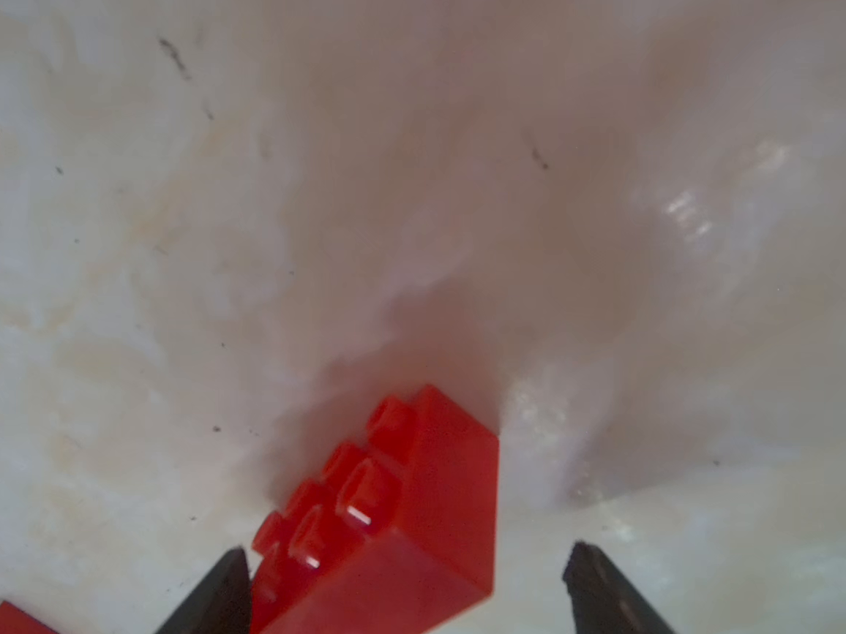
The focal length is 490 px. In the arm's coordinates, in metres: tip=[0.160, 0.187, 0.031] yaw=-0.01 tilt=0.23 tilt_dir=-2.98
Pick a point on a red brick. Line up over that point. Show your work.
Red brick: pixel (430, 483)
Where the gripper would land: (402, 576)
Offset right in the image ≈ 0.006 m
Offset up in the image ≈ 0.026 m
Image right, in the arm's axes = (cos(yaw), sin(yaw)) = (cos(-0.01), sin(-0.01)) = (1.000, -0.010)
Image up, in the arm's axes = (-sin(yaw), cos(yaw)) = (0.010, 1.000)
Move = offset right * image right + offset up * image up = 0.006 * (1.000, -0.010) + 0.026 * (0.010, 1.000) = (0.006, 0.026) m
Goal = tip + move = (0.160, 0.187) + (0.006, 0.026) = (0.166, 0.213) m
Length of the move = sqrt(0.006^2 + 0.026^2) = 0.027 m
Lined up already (within 0.02 m)? 0.027 >= 0.02, so no
